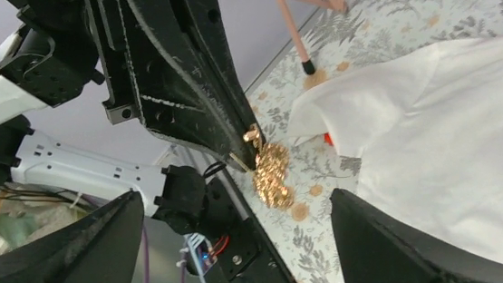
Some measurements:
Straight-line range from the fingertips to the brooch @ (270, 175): 3 cm.
